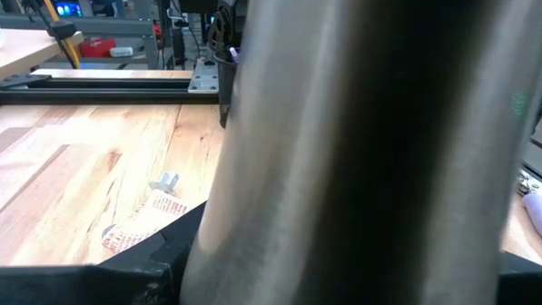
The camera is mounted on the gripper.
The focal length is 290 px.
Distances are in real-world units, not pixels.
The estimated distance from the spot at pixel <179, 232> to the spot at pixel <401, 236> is 2.0 inches.
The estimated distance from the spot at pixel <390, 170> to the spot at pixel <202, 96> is 15.5 inches.
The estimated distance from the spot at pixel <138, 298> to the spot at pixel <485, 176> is 2.4 inches.
